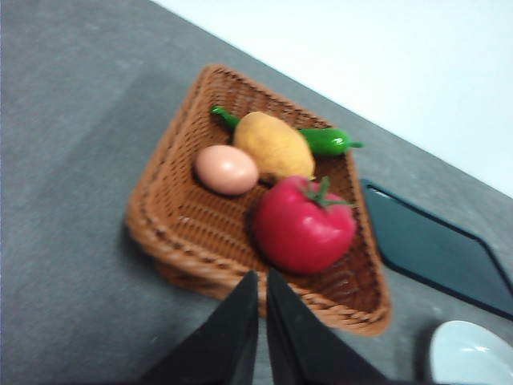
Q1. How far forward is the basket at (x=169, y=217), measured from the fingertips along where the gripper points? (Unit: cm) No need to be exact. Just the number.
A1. 15

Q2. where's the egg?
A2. It's in the basket, next to the yellow fruit-like item.

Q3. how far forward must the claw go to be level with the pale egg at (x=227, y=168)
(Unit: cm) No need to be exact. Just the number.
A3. 20

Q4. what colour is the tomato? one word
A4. Red

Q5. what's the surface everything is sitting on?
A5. a dark grey tabletop

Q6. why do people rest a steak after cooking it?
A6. so it keeps its juices

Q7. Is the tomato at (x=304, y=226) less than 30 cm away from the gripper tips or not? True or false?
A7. True.

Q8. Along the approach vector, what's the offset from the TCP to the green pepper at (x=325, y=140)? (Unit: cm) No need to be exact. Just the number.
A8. 30

